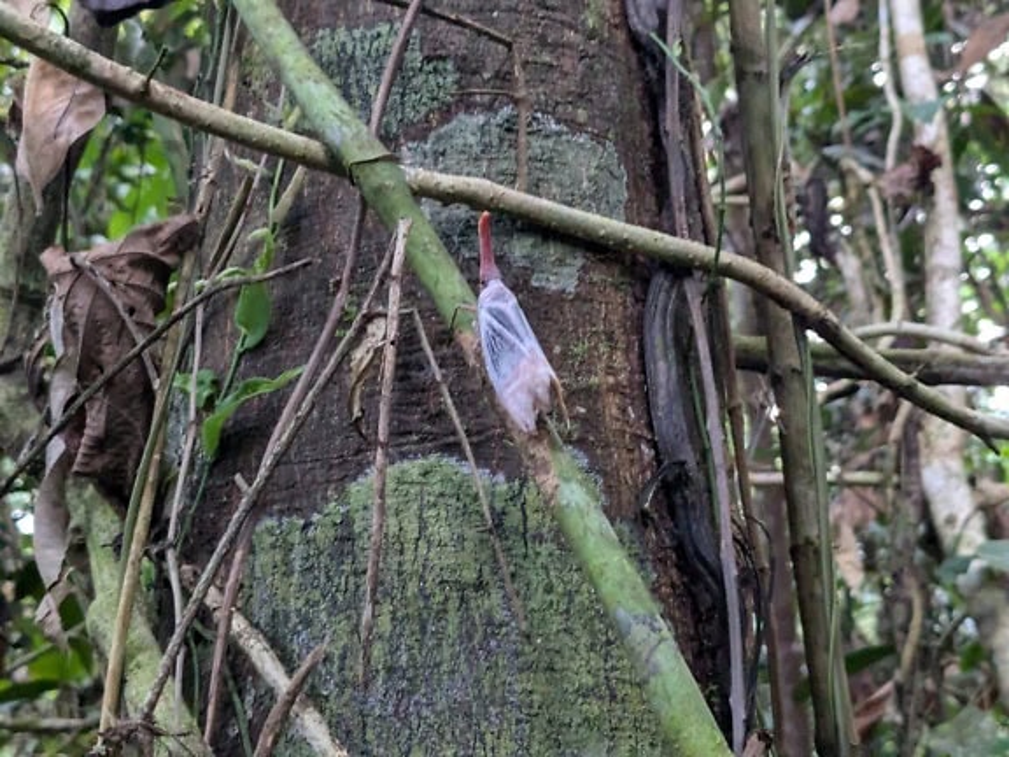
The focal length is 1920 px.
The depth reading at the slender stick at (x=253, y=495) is 45.2 cm.
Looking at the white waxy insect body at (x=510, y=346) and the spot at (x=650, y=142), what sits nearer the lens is the white waxy insect body at (x=510, y=346).
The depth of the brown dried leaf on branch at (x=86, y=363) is 54.7 cm.
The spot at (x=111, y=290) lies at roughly 54.8 cm from the camera.
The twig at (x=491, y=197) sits 49.6 cm from the camera.
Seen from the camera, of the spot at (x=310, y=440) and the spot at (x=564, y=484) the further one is the spot at (x=310, y=440).
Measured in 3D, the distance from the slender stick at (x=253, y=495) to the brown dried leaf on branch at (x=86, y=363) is 11.7 cm.
